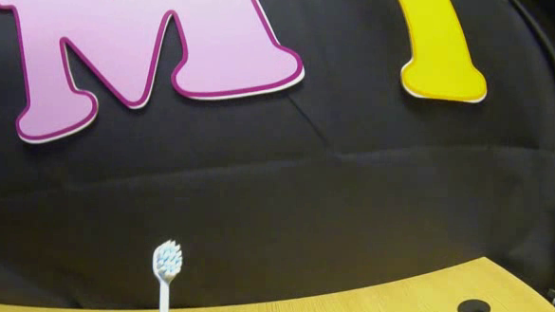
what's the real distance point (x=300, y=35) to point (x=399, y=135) 17.7 cm.
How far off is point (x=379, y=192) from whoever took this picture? 38.0 cm.
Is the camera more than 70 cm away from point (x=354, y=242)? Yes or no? No.
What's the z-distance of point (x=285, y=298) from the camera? 39.8 cm.
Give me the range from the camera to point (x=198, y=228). 35.6 cm.
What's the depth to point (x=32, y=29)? 27.7 cm.
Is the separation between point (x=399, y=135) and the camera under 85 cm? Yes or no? Yes.
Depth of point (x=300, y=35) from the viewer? 34.2 cm.
